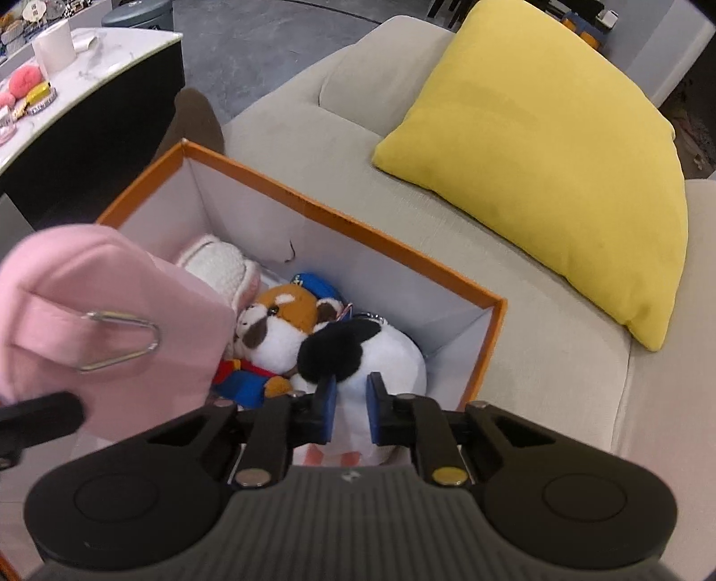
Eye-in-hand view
Which one is closer up, the point at x=179, y=224 or the point at x=160, y=55? Format: JSON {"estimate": "point at x=179, y=224"}
The point at x=223, y=360 is how far from the camera in mm? Format: JSON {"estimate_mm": 194}
Please report the distance between the lens and the point at x=330, y=136. In mm, please. Format: JSON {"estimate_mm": 384}
Tell me the distance between the camera and the point at x=173, y=342. In mm, please. Format: JSON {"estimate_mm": 134}
Can you tell me whether the point at x=334, y=149 or the point at x=278, y=434 is closer to the camera? Format: JSON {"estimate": "point at x=278, y=434"}
